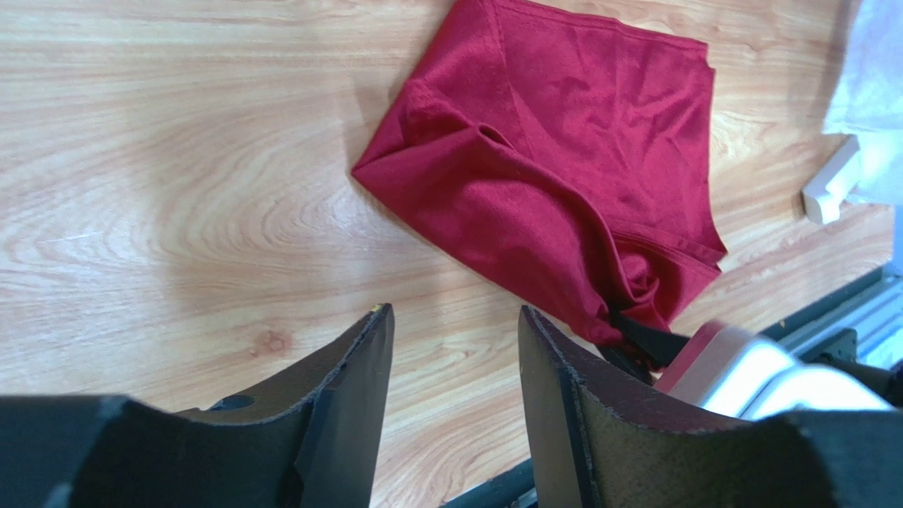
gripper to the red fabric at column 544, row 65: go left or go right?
right

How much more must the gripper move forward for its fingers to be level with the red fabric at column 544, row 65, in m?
0.165

